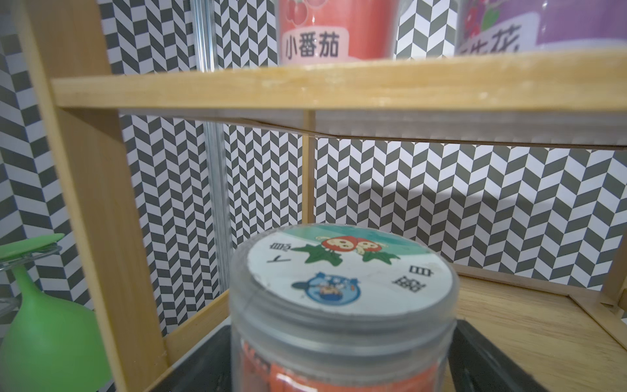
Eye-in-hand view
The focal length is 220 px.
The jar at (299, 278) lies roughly 40 mm from the fingertips.
